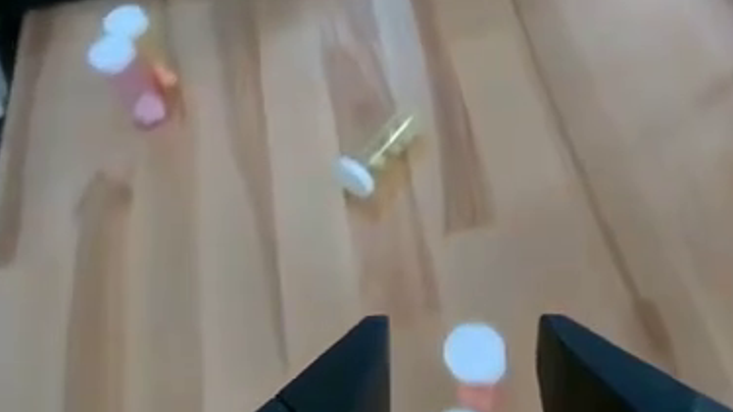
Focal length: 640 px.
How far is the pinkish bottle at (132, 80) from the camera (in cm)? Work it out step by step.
Physical size: about 6.4 cm
Endpoints: (100, 38), (163, 121)
Size in pixels = sqrt((163 - 100)^2 + (121 - 38)^2) = 104 px
Depth = focal length * physical size / size in pixels = 640 * 6.4 / 104 = 39.4 cm
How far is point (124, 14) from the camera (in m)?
0.40
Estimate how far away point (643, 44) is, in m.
0.42
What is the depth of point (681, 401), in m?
0.07
